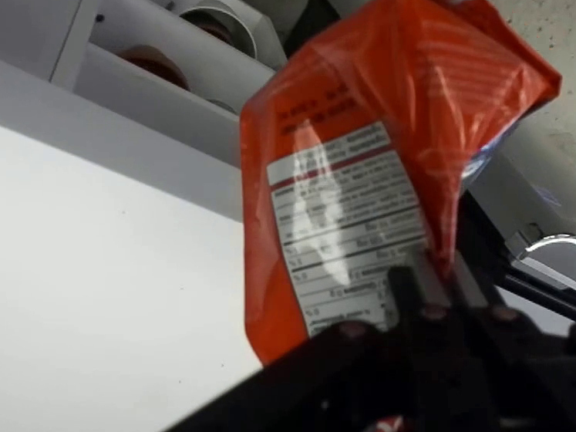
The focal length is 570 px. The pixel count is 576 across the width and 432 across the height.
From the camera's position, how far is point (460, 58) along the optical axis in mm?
161

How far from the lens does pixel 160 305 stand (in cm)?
35.1

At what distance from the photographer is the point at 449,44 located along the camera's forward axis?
0.16 metres

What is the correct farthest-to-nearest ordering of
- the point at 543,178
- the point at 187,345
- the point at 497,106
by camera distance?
1. the point at 543,178
2. the point at 187,345
3. the point at 497,106

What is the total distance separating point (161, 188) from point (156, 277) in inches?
2.42

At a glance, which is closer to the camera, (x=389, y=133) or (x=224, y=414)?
(x=224, y=414)

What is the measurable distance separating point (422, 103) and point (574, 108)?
1273mm

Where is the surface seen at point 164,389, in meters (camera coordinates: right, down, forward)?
(-0.085, 0.120, 0.396)

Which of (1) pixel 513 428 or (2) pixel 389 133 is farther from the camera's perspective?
(2) pixel 389 133

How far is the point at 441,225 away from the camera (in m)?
0.16

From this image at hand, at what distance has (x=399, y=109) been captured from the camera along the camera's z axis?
0.544 ft

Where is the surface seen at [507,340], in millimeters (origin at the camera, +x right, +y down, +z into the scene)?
(47, 27, 117)

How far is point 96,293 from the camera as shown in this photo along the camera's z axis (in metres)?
0.34

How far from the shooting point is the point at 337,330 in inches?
4.72

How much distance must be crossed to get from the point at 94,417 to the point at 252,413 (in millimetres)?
349

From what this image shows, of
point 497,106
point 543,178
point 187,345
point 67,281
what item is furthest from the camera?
point 543,178

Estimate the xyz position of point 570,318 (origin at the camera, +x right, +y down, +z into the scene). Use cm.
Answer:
(27.9, 10.2, 53.7)

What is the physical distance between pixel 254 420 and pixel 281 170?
0.10 metres

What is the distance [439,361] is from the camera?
10.3 centimetres

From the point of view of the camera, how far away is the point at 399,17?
16.6 cm

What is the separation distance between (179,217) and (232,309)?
7.9cm

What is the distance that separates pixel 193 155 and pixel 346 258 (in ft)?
0.59

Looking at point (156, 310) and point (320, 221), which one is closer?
point (320, 221)
